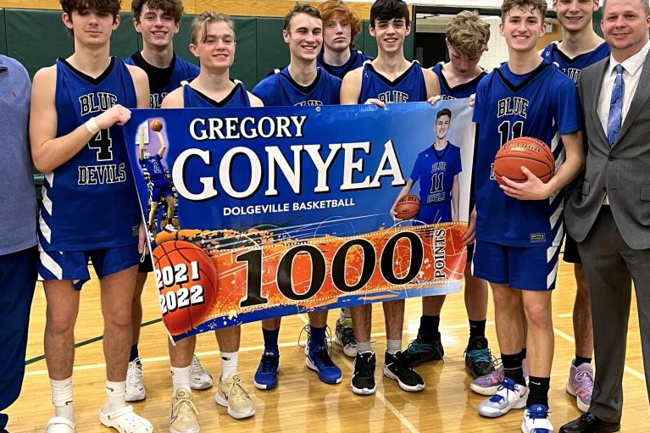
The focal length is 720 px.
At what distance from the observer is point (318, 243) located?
3.29 metres

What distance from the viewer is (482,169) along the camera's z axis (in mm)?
3182

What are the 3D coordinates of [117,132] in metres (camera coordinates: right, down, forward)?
(-0.82, -0.33, 2.82)

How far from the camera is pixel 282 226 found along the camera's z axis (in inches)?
126

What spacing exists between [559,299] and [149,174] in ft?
11.4

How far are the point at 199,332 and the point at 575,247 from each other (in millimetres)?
1720

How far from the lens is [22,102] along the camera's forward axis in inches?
106

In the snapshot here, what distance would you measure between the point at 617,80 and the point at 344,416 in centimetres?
185

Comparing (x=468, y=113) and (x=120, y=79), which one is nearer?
(x=120, y=79)

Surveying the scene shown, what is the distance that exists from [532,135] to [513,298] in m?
0.73

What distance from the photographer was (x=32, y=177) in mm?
2779

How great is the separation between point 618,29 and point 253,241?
1.68m

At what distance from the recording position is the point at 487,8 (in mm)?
9281

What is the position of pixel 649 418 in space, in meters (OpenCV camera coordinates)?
(1.49, 0.92, 3.30)

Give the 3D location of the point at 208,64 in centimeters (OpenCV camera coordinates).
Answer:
(-49, -64, 304)

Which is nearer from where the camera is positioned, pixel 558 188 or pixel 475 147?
pixel 558 188

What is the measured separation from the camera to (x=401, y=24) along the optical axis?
11.1ft

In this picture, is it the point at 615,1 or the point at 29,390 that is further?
the point at 29,390

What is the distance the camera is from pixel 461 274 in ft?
11.7

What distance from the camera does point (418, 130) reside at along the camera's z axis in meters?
3.39

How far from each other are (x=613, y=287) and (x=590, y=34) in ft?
3.92
